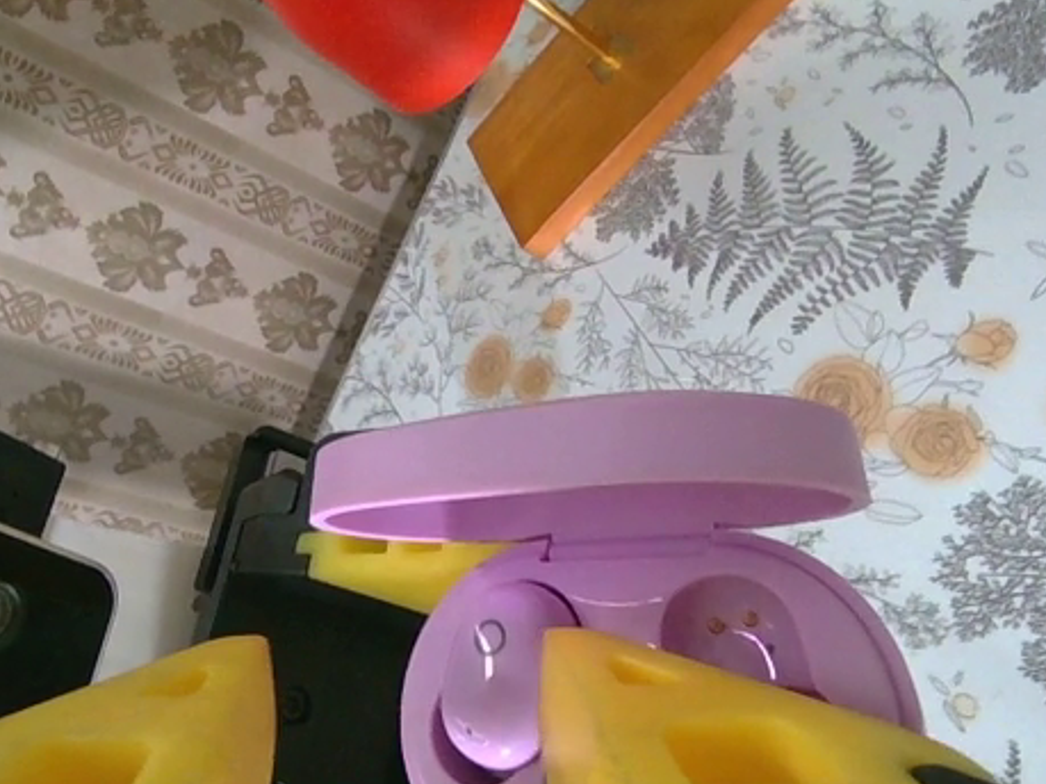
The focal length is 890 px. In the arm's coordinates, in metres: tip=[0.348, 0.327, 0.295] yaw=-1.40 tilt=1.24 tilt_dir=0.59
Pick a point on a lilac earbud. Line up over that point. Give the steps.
Lilac earbud: pixel (491, 682)
Spot straight below the gripper: (522, 700)
Gap right in the picture ≈ -0.006 m
Gap up in the picture ≈ 0.003 m
Picture right, in the arm's axes = (cos(yaw), sin(yaw)) = (cos(-1.40), sin(-1.40)) = (0.170, -0.985)
Picture up, in the arm's axes = (-sin(yaw), cos(yaw)) = (0.985, 0.170)
Move = gap right * picture right + gap up * picture up = -0.006 * (0.170, -0.985) + 0.003 * (0.985, 0.170) = (0.002, 0.006) m
Goal = tip + move = (0.348, 0.327) + (0.002, 0.006) = (0.350, 0.333) m
Length of the move = sqrt(0.002^2 + 0.006^2) = 0.006 m
Lined up to begin with (within 0.02 m)? 0.006 < 0.02, so yes
